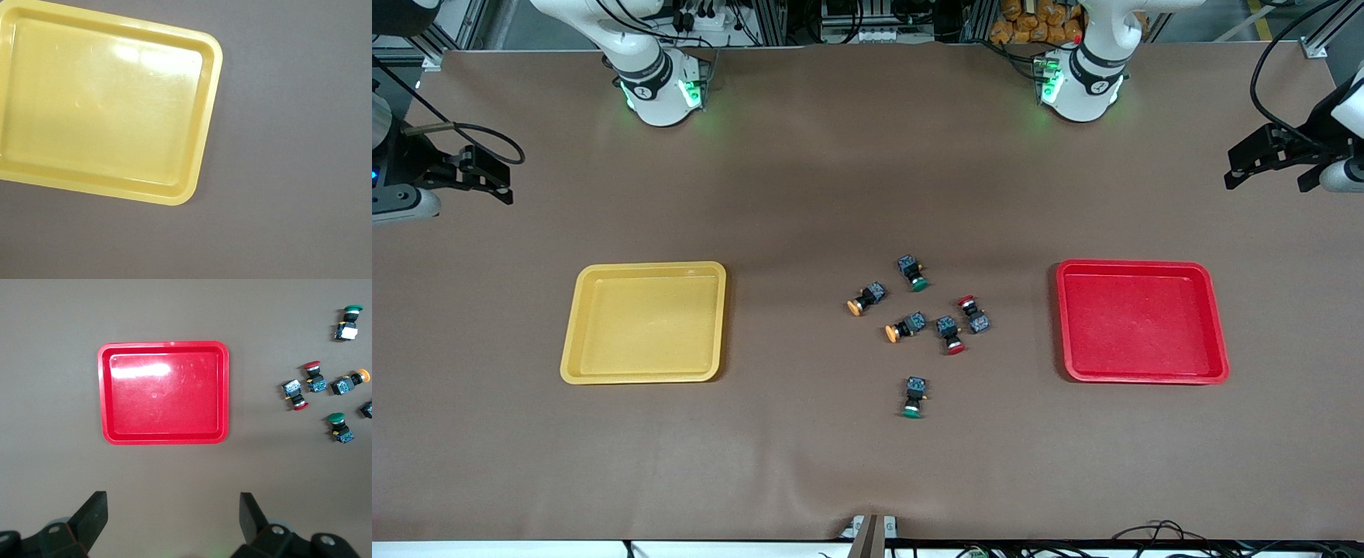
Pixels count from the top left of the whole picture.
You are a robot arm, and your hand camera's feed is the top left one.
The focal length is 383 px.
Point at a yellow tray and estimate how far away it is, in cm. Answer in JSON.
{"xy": [97, 100], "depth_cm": 58.6}
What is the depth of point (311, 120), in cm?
60.8
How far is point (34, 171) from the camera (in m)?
0.591
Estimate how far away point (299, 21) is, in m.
0.576
